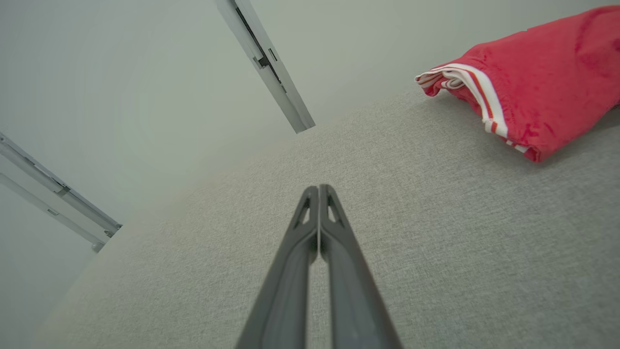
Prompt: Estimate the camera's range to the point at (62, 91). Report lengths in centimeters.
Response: Approximately 74.7 cm.

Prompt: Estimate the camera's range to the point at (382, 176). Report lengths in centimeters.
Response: Approximately 25.0 cm.

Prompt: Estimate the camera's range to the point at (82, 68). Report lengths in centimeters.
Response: Approximately 70.3 cm.

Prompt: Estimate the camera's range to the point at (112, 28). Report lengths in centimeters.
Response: Approximately 64.0 cm.

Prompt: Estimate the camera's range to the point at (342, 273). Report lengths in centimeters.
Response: Approximately 6.5 cm.

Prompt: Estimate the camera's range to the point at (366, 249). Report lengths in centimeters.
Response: Approximately 19.8 cm.

